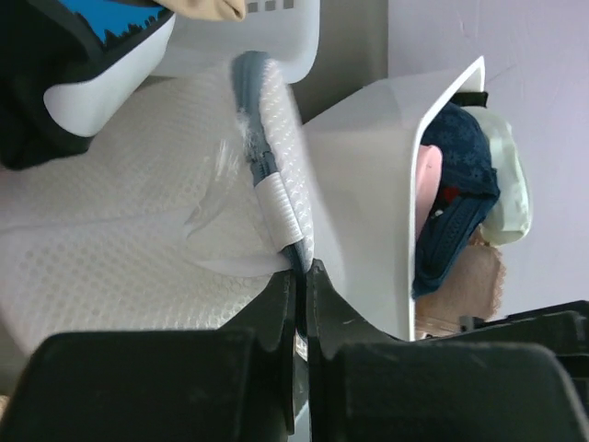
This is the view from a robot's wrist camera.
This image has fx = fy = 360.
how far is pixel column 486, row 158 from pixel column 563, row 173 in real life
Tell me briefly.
36.1cm
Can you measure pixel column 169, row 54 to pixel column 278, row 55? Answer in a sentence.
It comes to 9.9cm.
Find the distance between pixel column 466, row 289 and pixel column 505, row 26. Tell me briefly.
Best guess: 46.6cm.
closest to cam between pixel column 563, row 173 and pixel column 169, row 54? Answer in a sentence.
Pixel column 169, row 54 is nearer.
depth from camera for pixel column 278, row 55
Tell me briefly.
24.2cm or so.
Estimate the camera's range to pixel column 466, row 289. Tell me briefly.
Depth: 39.3cm.
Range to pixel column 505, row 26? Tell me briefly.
About 58.4cm from the camera.
